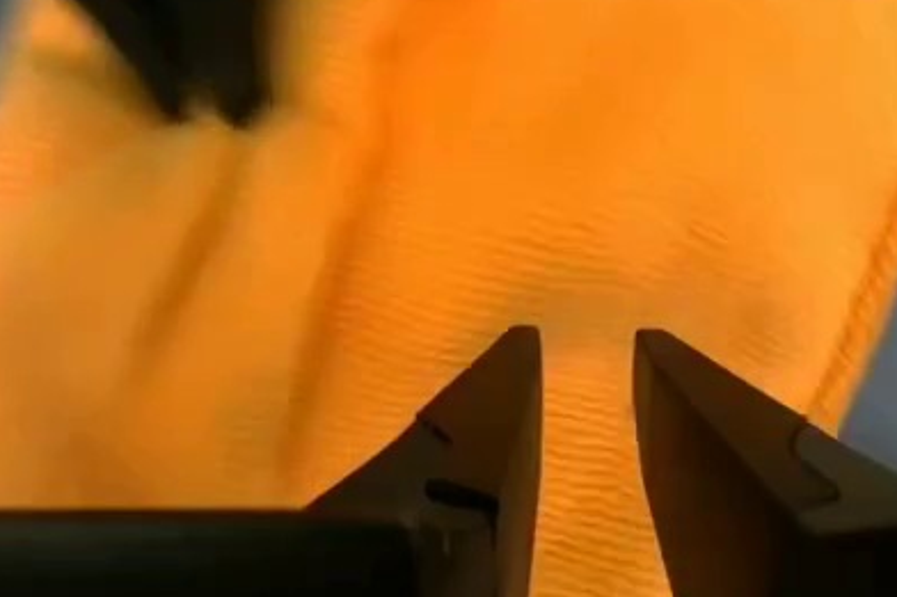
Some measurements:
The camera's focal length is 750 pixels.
relative position of the yellow towel seen at (612, 129) wrt fingertips in gripper coords Answer: 0.009m right, then 0.025m up, then 0.044m forward
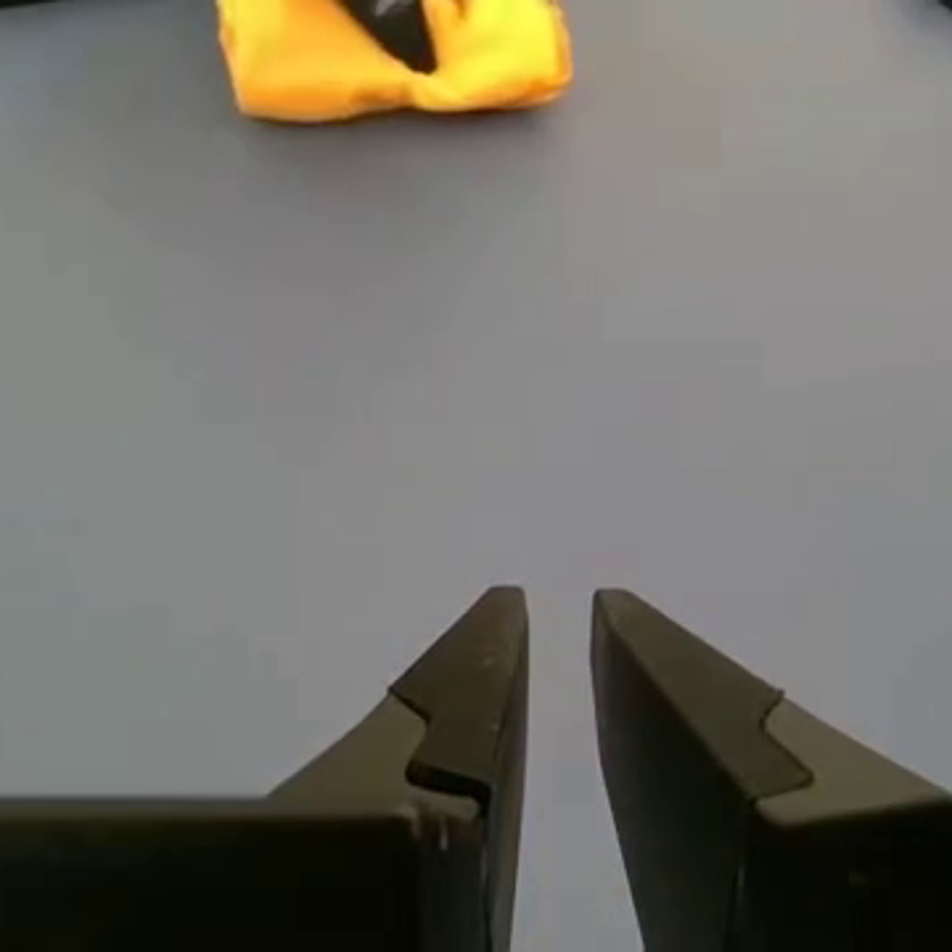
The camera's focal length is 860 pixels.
relative position of the yellow towel seen at (313, 70) wrt fingertips in gripper coords Answer: 0.085m left, then 0.095m up, then 0.343m forward
